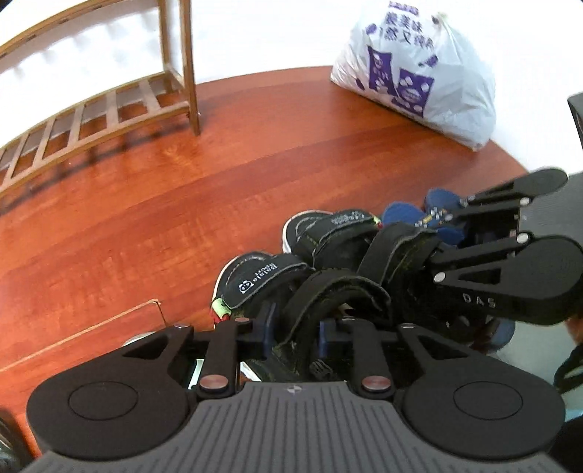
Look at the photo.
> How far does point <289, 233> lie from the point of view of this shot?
approximately 10.3 in
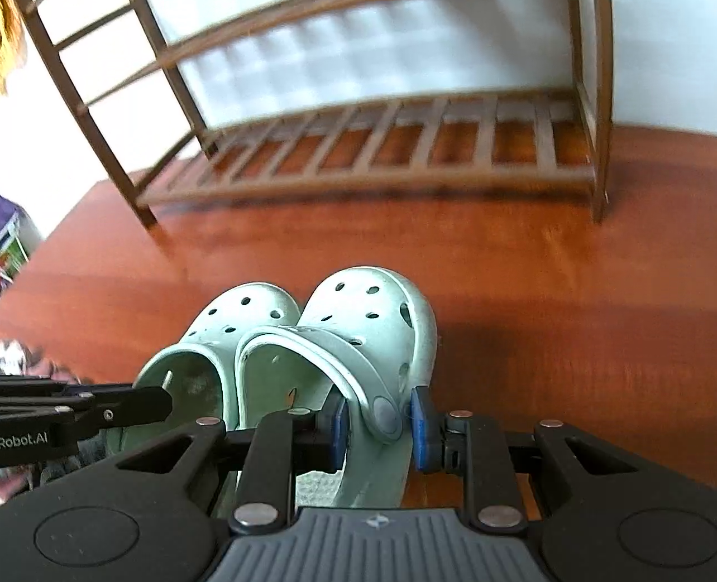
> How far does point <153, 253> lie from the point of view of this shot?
approximately 23.3 in
